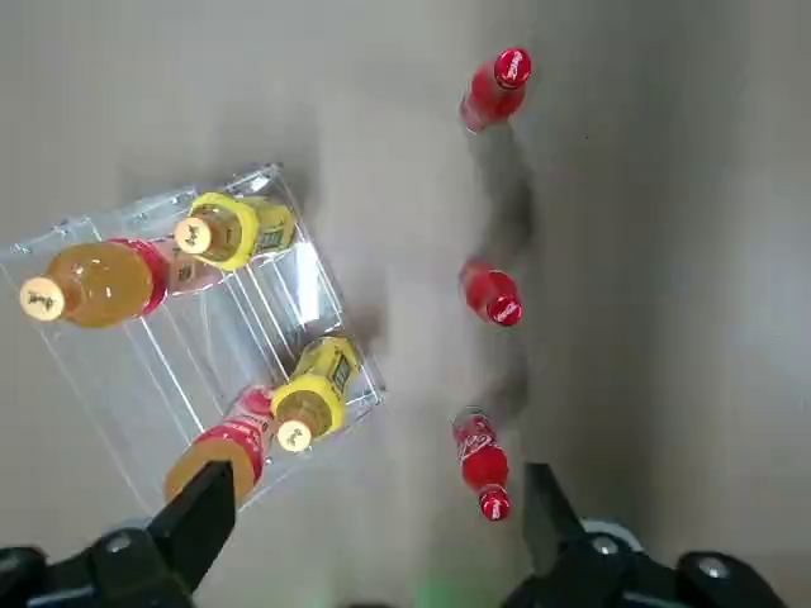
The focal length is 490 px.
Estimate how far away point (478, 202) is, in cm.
58.6
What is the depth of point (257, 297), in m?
0.612
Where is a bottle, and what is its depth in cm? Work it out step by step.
Location: (494, 98)
Edge pixels: (473, 77), (522, 102)
Apparent size = √((522 - 473)² + (102 - 77)²) = 55 px
Actual size ≈ 4.9 cm
Distance from the camera = focal length × actual size / apparent size = 490 × 4.9 / 55 = 43.7 cm
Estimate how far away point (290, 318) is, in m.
0.618
